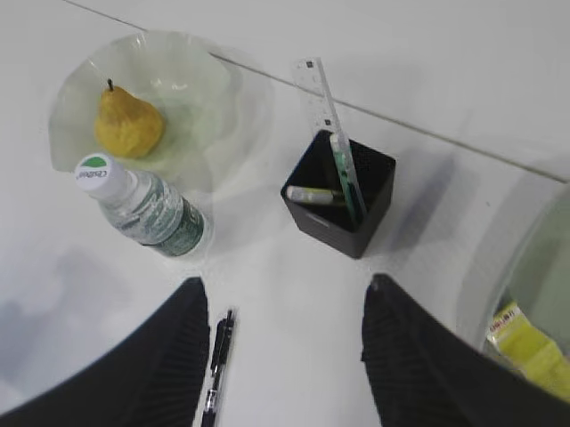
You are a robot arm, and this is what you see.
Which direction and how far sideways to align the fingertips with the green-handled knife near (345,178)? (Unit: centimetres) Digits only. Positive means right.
6

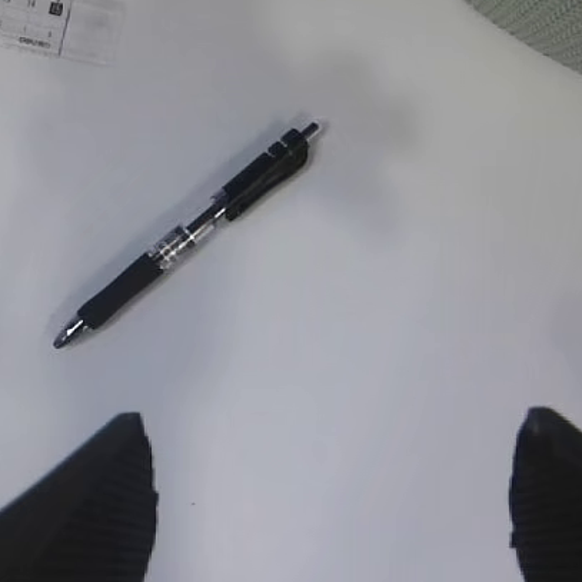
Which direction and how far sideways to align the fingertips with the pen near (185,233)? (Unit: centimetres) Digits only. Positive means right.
-6

